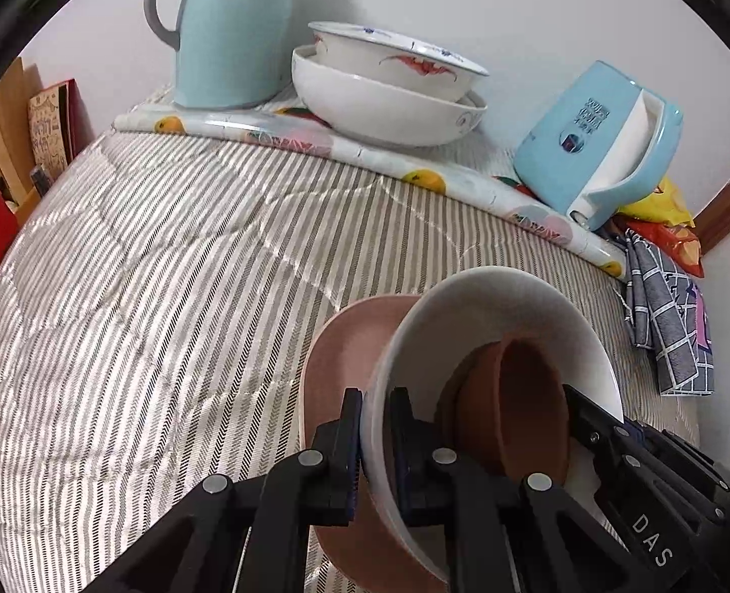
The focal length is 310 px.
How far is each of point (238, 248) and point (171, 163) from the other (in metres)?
0.125

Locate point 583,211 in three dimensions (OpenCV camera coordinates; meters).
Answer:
(0.237, -0.098, 0.270)

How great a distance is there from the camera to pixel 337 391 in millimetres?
125

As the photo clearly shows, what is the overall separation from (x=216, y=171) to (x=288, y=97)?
6.16 inches

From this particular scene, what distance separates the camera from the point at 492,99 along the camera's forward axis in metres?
0.336

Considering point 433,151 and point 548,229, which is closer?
point 548,229

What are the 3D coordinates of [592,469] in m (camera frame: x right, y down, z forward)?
(0.104, 0.077, 0.096)

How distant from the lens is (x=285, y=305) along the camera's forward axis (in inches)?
7.00

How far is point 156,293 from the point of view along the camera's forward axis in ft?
0.524

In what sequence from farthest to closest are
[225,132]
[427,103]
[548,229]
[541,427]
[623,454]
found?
[548,229] > [225,132] > [427,103] > [541,427] > [623,454]

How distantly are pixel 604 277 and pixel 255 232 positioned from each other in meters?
0.371

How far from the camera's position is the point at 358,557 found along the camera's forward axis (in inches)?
3.31

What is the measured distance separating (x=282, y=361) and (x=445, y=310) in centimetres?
9.2

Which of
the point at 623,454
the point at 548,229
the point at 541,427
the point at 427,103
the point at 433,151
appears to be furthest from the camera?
the point at 433,151

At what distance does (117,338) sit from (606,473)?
25.2 centimetres

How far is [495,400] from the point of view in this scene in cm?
8.6

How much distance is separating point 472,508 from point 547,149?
35.4 cm

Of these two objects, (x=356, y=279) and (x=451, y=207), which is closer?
(x=356, y=279)

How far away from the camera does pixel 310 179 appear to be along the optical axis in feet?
0.773

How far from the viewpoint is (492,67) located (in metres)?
0.297

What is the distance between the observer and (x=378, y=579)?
8.0cm

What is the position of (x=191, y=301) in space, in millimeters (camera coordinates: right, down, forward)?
(-103, 1, 164)

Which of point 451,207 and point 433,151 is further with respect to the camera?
point 433,151
